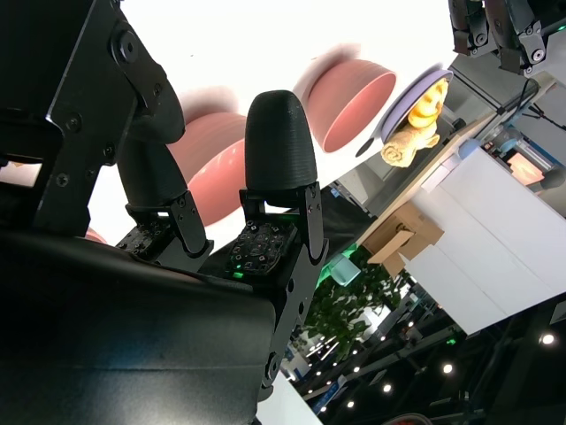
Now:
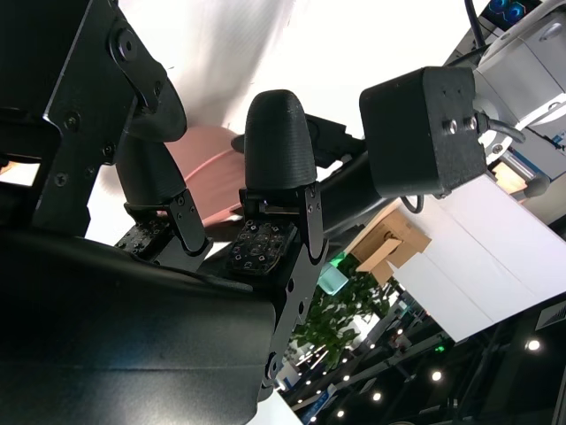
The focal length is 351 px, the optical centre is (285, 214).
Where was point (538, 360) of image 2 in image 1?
[551, 355]
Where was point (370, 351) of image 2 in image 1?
[381, 343]
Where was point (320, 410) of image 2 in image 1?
[330, 400]
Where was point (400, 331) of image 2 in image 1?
[411, 324]
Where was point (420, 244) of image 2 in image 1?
[433, 236]
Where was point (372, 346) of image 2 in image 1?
[383, 338]
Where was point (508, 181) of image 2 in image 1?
[523, 172]
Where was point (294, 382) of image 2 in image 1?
[304, 373]
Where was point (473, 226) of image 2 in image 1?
[487, 218]
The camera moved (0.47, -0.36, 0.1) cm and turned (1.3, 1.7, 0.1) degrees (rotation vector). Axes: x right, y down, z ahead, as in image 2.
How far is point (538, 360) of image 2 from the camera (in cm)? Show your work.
In image 1: (551, 355)
Lens distortion: small
Corrected for the turn = (551, 355) rotated by (-1.3, -1.7, -0.1) degrees = (538, 361)
Shift in y = 361 - 360 = 1 px, too small to triangulate
Depth ≈ 298.8 cm
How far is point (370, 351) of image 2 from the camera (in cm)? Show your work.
In image 1: (381, 343)
Lens distortion: small
Corrected for the turn = (381, 343) rotated by (-1.3, -1.7, -0.1) degrees = (371, 351)
Shift in x = 371 - 370 = 1 px, too small to triangulate
Depth ≈ 464.1 cm
